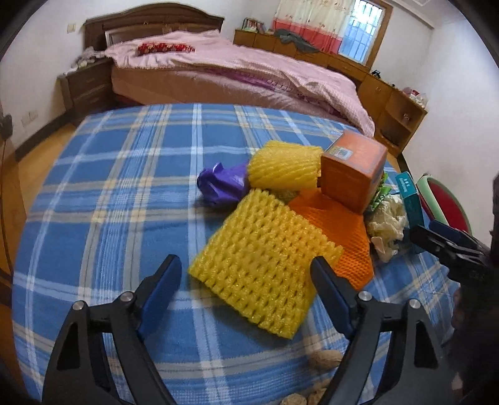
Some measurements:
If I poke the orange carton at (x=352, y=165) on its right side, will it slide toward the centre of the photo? Yes.
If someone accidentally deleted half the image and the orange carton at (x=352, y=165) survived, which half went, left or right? Left.
